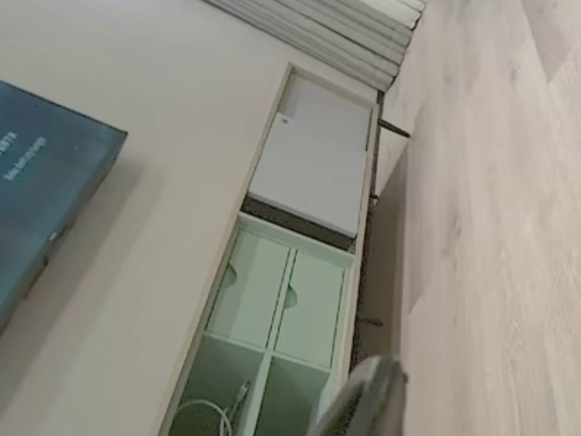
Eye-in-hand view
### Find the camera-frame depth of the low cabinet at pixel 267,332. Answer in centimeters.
I'd say 180.1 centimeters.

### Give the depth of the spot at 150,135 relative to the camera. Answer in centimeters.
That's 301.5 centimeters.

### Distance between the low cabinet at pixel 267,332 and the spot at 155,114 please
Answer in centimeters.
Just about 153.7 centimeters.

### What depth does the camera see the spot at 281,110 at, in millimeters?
Roughly 2616 millimeters from the viewpoint.

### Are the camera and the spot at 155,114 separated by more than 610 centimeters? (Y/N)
N

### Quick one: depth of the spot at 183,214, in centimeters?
269.8 centimeters, roughly.

